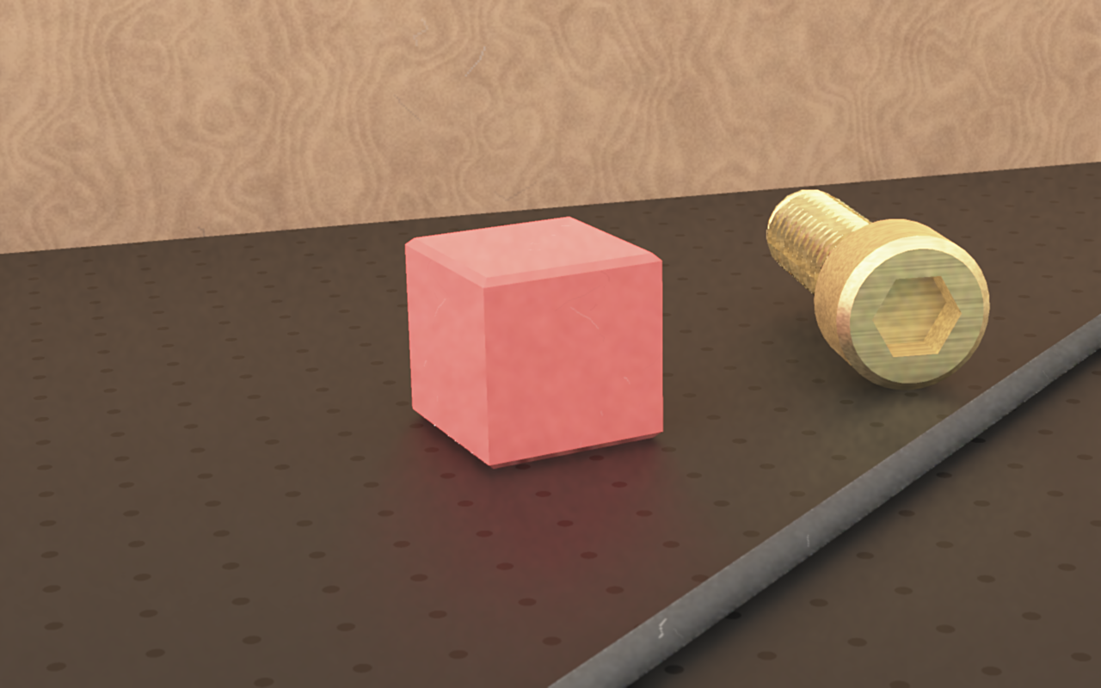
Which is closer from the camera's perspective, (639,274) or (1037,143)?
(639,274)

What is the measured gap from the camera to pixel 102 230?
49.4 centimetres

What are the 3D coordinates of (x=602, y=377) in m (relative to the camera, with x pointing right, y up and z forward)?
(0.009, -0.006, 0.336)

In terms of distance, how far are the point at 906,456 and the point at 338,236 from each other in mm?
219

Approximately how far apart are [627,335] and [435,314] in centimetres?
3.5

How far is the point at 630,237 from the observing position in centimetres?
49.0

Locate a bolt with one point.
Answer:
[882, 289]

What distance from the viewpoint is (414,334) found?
354 mm

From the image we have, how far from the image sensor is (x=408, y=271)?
35.2cm

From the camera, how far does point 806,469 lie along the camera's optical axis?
32.9 centimetres

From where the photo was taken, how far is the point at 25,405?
1.218ft

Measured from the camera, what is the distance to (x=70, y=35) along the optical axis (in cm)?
47.8

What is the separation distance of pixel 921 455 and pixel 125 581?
0.133 metres

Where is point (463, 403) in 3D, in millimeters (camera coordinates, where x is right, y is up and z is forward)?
(-16, -11, 337)

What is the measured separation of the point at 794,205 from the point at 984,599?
15.8 cm

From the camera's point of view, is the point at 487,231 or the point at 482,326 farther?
the point at 487,231

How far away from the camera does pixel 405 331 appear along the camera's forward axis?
41.4cm

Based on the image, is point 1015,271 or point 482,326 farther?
point 1015,271
